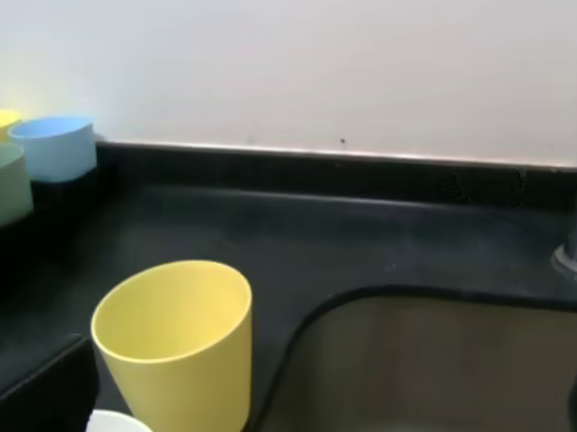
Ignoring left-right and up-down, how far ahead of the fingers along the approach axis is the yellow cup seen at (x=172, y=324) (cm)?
13.4 centimetres.
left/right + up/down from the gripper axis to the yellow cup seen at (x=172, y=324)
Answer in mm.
Left 93 millimetres and down 117 millimetres.
